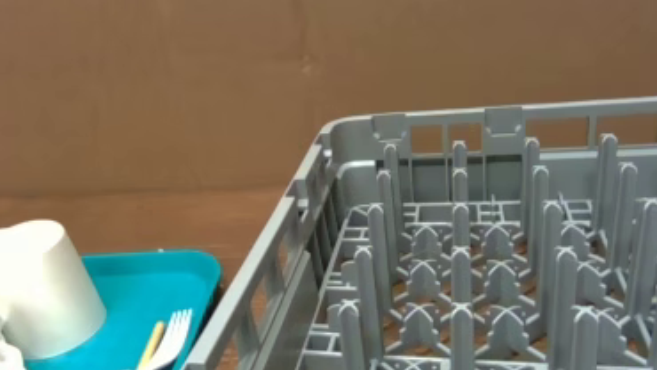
The spot at pixel (357,214) — depth? I need it in inches. Return JSON. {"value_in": 19.7}
Can you tell how far the plain cardboard wall seen at (86,27) is from the camera? I need it in inches. Return JSON. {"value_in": 23.9}
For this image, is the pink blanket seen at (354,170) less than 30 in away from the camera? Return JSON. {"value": null}
Guess how far the spot at pixel (199,322) is from the lens. I need it in inches. Return JSON. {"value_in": 16.2}
